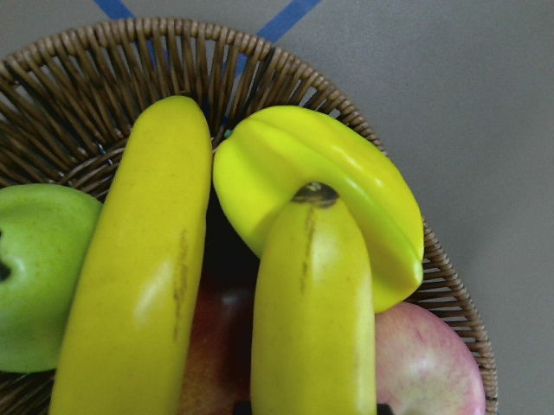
closest between the point at (x=344, y=149) and the point at (x=414, y=158): the point at (x=344, y=149)
the point at (x=399, y=240) z-depth: 14.8 centimeters
Euclidean distance the point at (x=384, y=162) to the point at (x=67, y=126): 14.6 centimeters
the point at (x=384, y=162) distance from lens: 16.1 centimeters
Euclidean the point at (x=352, y=92)–the point at (x=524, y=206): 13.0 centimeters
true distance the point at (x=399, y=240) to the point at (x=414, y=158): 10.0 centimeters
